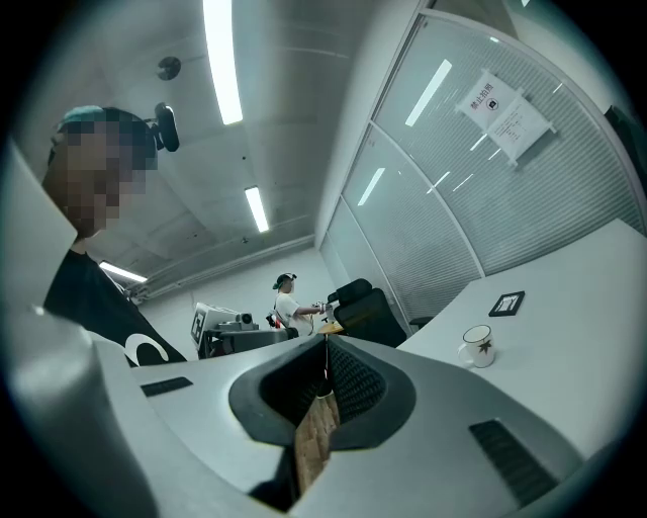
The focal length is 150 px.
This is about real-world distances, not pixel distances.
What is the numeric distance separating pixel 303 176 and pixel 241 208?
156.8 cm

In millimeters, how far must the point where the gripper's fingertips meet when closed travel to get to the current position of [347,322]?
1249

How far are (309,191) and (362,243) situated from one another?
195.9 centimetres

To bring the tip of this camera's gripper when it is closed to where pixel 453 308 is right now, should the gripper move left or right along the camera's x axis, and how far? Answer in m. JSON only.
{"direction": "right", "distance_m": 0.705}

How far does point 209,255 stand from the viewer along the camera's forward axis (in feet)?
10.765

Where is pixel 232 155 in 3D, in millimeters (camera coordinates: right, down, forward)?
(-1556, -1714, 2012)

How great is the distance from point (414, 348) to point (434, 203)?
101.0 cm

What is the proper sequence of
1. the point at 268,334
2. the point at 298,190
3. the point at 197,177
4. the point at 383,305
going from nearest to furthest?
the point at 268,334
the point at 383,305
the point at 197,177
the point at 298,190

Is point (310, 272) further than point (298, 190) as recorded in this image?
Yes

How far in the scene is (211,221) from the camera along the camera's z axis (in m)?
2.958

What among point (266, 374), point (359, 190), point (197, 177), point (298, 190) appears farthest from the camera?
point (298, 190)

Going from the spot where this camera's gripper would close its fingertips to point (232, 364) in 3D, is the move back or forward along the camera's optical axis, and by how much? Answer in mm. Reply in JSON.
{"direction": "back", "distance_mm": 43}

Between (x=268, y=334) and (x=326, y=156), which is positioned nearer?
(x=268, y=334)

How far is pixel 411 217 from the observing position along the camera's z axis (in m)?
1.229

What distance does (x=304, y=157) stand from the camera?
2499 millimetres

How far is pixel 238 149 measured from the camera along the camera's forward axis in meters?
1.974

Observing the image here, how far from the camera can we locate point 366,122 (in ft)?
3.851

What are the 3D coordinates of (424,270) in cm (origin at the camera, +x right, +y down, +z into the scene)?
(91.6, 11.1, 128.5)

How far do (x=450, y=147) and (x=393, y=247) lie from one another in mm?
1070

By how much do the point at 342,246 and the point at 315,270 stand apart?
1.408m

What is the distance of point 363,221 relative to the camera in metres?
1.926

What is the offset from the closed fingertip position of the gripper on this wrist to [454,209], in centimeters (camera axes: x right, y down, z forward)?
(90.4, -39.4, 75.0)

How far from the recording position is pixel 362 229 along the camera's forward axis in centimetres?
200.7

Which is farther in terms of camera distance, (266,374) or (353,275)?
(353,275)

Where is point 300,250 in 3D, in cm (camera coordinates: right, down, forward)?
(-68.3, -22.5, 409.0)

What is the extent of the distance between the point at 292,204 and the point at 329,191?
1.369 meters

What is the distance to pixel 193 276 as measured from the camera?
300.8cm
